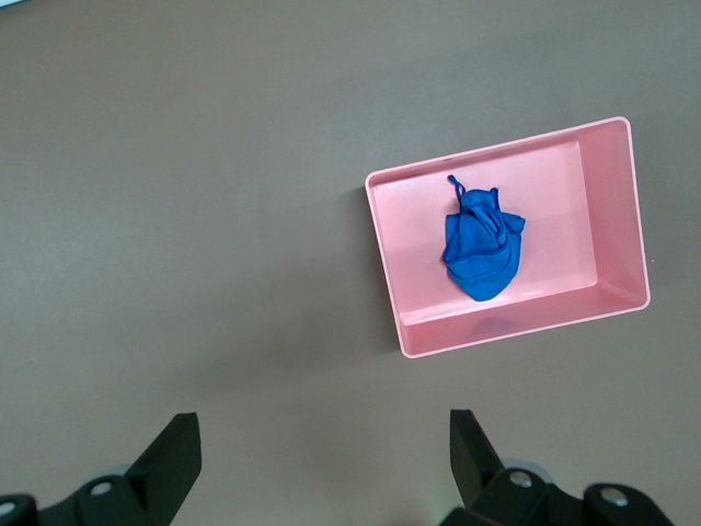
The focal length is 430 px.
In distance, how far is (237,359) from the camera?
655mm

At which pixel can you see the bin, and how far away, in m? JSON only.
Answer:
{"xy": [514, 321], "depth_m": 0.584}

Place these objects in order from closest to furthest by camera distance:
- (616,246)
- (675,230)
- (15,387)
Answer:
1. (616,246)
2. (675,230)
3. (15,387)

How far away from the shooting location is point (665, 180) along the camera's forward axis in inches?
23.60

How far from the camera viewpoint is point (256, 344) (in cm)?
65.0

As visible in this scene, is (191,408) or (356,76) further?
(191,408)

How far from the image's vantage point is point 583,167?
0.597 m

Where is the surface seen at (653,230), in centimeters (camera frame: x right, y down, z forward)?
(43.7, -5.0, 61.2)

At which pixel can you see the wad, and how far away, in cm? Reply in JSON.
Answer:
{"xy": [481, 247], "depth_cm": 59.6}

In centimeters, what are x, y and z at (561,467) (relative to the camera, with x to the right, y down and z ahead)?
(33.6, 32.7, 67.7)

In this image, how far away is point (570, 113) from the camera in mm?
587

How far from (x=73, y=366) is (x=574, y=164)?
0.815 meters

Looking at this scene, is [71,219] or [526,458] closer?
[71,219]

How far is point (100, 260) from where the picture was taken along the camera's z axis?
0.632 metres

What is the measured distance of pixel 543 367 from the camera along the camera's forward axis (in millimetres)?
650

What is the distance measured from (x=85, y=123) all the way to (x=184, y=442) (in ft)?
2.043

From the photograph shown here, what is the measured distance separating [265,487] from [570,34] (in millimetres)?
816

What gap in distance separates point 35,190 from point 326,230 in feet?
1.417

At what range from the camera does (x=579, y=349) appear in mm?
644
